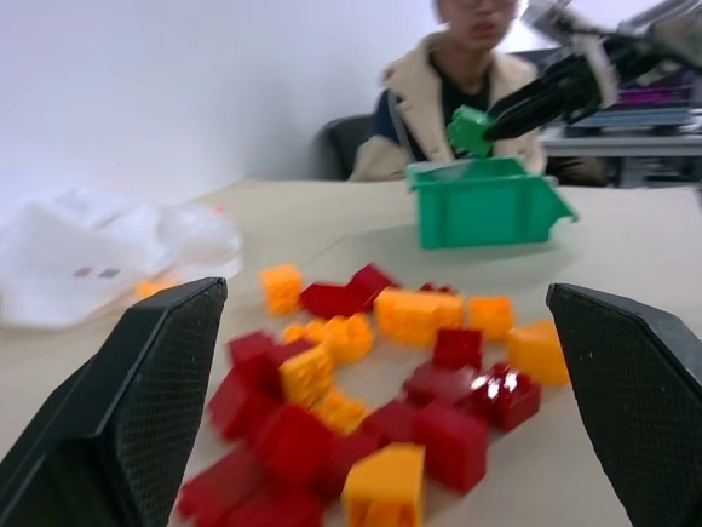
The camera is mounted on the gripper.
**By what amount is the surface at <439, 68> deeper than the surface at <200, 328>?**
869 mm

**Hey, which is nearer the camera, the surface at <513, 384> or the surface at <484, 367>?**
the surface at <513, 384>

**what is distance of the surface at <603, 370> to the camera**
82 mm

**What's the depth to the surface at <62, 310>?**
432 mm

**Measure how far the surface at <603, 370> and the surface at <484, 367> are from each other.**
255 mm

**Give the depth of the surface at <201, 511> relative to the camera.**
211 mm

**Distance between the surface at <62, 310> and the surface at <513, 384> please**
391 mm

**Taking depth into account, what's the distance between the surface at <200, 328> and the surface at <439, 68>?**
980 mm

